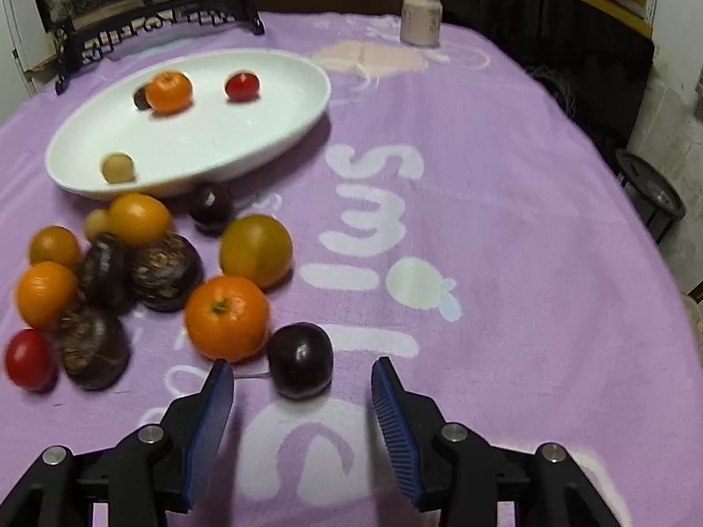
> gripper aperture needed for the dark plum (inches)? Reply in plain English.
Maybe 1.0 inches.
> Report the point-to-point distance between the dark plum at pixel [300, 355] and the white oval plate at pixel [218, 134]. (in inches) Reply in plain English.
Around 8.3 inches.
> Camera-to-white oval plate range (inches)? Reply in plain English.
Around 10.4 inches.
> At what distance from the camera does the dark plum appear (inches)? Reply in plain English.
Around 5.2 inches.
